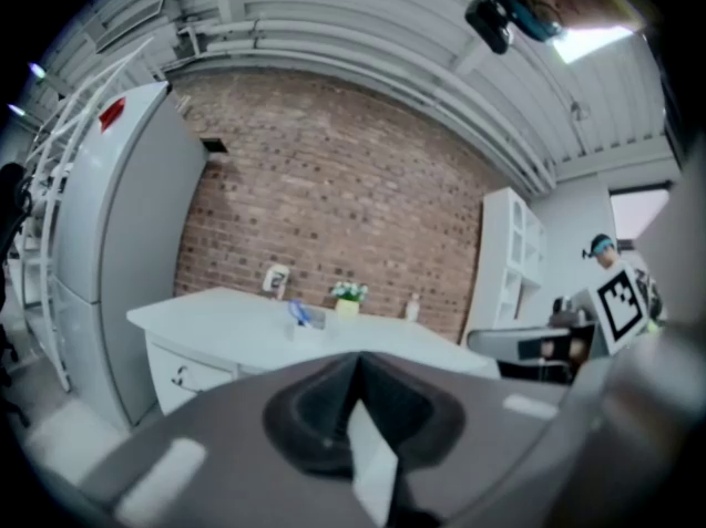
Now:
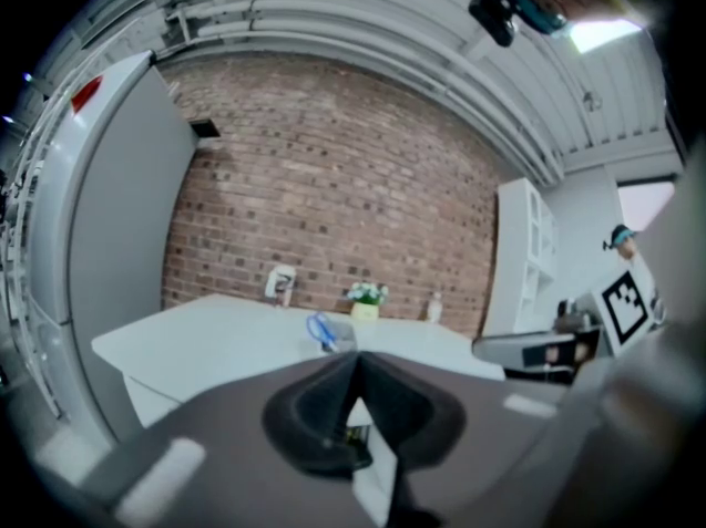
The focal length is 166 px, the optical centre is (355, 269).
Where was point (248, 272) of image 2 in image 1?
[250, 270]
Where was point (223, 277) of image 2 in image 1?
[228, 273]
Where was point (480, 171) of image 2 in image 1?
[466, 181]
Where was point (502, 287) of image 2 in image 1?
[482, 291]
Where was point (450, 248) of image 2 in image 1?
[431, 254]
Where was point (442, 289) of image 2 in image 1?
[422, 291]
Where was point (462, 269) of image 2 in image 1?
[443, 273]
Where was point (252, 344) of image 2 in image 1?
[249, 322]
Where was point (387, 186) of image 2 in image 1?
[372, 198]
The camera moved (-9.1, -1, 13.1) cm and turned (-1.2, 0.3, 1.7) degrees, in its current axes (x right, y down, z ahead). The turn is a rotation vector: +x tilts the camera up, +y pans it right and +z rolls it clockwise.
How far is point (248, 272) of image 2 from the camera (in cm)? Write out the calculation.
Match in image 1: (250, 270)
Lens distortion: too large to triangulate
Estimated depth: about 70.2 cm
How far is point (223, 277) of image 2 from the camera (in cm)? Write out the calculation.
Match in image 1: (228, 273)
Lens distortion: too large to triangulate
Estimated depth: about 66.7 cm
